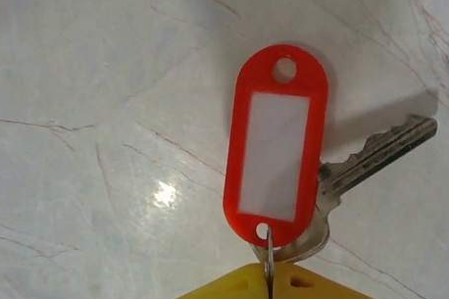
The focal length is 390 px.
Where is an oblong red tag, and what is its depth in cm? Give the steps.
Pixel: (278, 121)
Edges: (230, 140), (320, 150)
Apparent span = sqrt((320 - 230)^2 + (150 - 140)^2) = 91 px
True span ≈ 2.1 cm
Depth = focal length * true span / apparent span = 390 * 2.1 / 91 = 9.0 cm
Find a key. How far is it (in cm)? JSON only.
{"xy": [387, 147], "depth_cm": 9.2}
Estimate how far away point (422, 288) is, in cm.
9.8
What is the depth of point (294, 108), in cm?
8.8
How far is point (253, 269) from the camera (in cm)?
8.6
